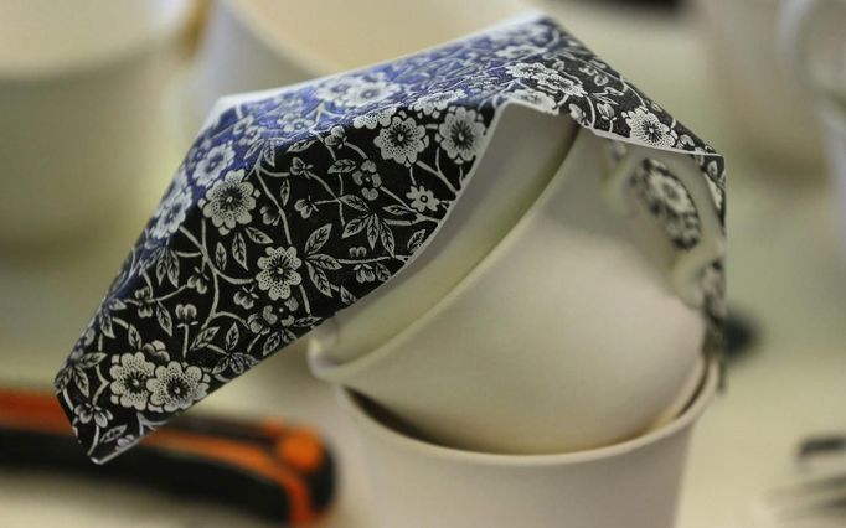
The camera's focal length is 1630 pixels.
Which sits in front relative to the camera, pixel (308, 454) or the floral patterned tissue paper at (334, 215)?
the floral patterned tissue paper at (334, 215)
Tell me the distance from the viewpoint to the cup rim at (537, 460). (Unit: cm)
about 36.6 centimeters
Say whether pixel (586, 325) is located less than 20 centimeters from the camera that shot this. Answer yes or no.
no
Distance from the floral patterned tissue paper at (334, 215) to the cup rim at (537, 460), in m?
about 0.072 meters
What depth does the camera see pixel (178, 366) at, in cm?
about 36.1 centimeters
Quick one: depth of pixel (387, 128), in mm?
about 343 millimeters
